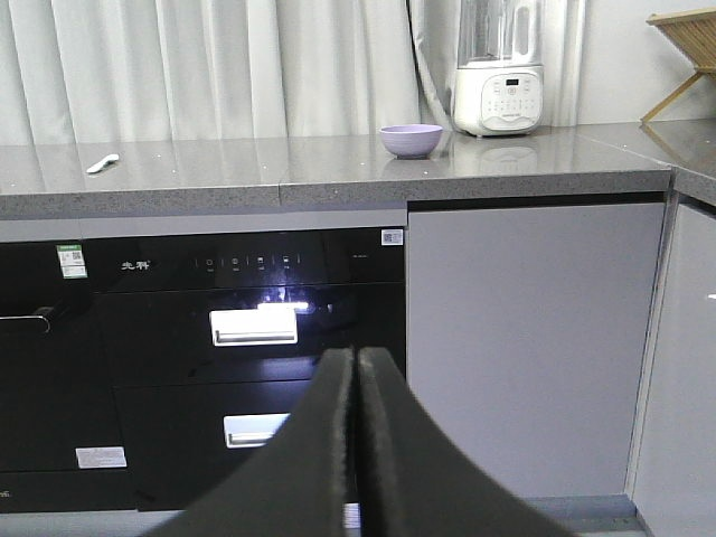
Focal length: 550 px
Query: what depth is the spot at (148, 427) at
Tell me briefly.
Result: Roughly 1.173 m.
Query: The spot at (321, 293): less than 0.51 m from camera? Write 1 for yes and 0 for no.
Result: 0
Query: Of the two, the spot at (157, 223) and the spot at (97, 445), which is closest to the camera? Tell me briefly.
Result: Closer: the spot at (157, 223)
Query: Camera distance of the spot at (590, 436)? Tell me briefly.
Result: About 1.185 m.
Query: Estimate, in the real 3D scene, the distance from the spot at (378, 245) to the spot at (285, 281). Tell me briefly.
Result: 0.189 m
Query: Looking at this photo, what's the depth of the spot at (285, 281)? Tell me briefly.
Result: Roughly 1.063 m from the viewpoint.
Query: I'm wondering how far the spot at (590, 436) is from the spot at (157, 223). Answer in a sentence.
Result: That's roughly 0.969 m.
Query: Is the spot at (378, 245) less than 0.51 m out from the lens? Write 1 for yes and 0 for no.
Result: 0
